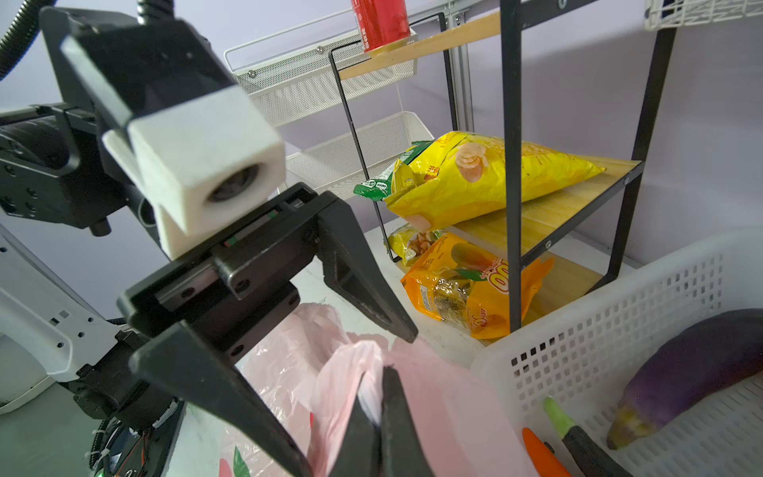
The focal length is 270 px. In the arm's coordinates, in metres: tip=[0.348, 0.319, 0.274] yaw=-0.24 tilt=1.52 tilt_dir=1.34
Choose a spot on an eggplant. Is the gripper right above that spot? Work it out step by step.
Eggplant: pixel (676, 368)
Where the gripper would land: (373, 383)
Offset right in the picture ≈ 0.241 m
Offset up in the picture ≈ 0.096 m
Picture right, in the arm's axes = (cos(yaw), sin(yaw)) = (cos(-0.24), sin(-0.24)) = (0.971, -0.238)
Picture up, in the arm's axes = (-sin(yaw), cos(yaw)) = (0.238, 0.971)
Move = offset right * picture right + offset up * picture up = 0.241 * (0.971, -0.238) + 0.096 * (0.238, 0.971) = (0.257, 0.036) m
New position = tip + move = (0.348, 0.319) + (0.257, 0.036) = (0.605, 0.355) m
Length of the move = sqrt(0.257^2 + 0.036^2) = 0.260 m
Lined up (within 0.02 m)? 0.260 >= 0.02, so no
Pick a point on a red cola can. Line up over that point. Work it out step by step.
Red cola can: pixel (382, 18)
Where the gripper would land: (373, 383)
Offset right in the picture ≈ 0.048 m
Offset up in the picture ≈ 0.343 m
Picture right, in the arm's axes = (cos(yaw), sin(yaw)) = (cos(-0.24), sin(-0.24)) = (0.971, -0.238)
Picture up, in the arm's axes = (-sin(yaw), cos(yaw)) = (0.238, 0.971)
Move = offset right * picture right + offset up * picture up = 0.048 * (0.971, -0.238) + 0.343 * (0.238, 0.971) = (0.128, 0.322) m
New position = tip + move = (0.348, 0.319) + (0.128, 0.322) = (0.476, 0.641) m
Length of the move = sqrt(0.128^2 + 0.322^2) = 0.347 m
Lined up to begin with (within 0.02 m)? 0.347 >= 0.02, so no
